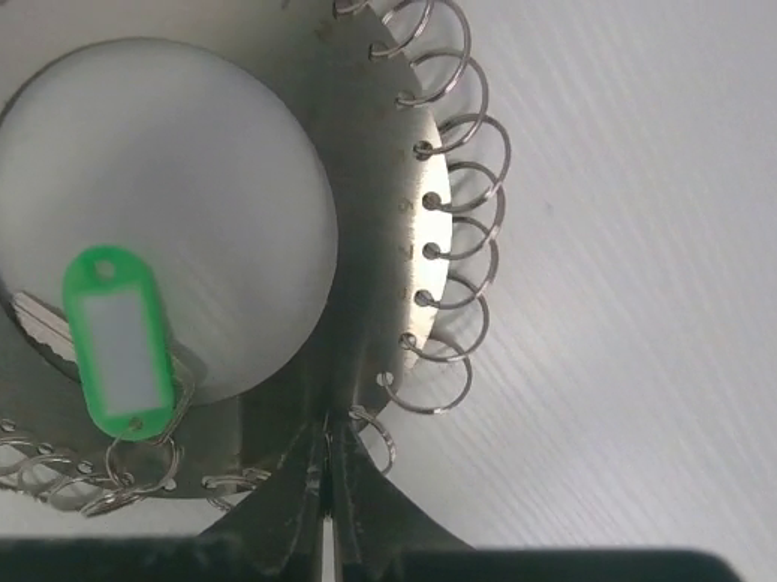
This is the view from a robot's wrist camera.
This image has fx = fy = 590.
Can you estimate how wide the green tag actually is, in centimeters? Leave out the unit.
2.2
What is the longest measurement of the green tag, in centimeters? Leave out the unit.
4.8
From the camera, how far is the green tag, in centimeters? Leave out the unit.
13.5
